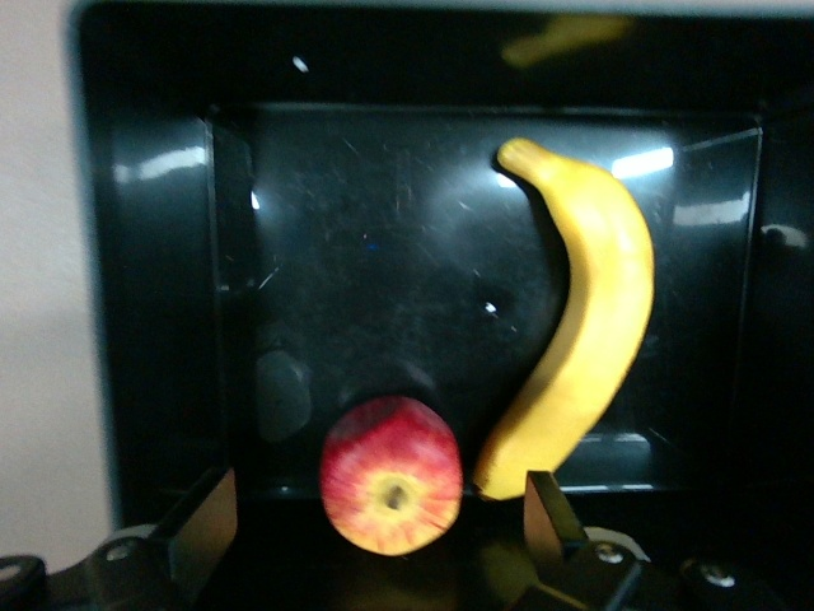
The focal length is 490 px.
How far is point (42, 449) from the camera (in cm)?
28.0
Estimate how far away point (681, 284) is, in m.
0.279
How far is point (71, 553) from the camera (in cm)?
29.0
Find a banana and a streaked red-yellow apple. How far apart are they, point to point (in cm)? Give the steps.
Banana: pixel (580, 331), depth ≈ 24.4 cm
Streaked red-yellow apple: pixel (391, 476), depth ≈ 21.9 cm
Offset in the image plane ≈ 11.3 cm
Depth offset = 24.4 − 21.9 = 2.5 cm
Distance = √(offset in the image plane² + depth offset²) = √(11.3² + 2.5²) = 11.6 cm
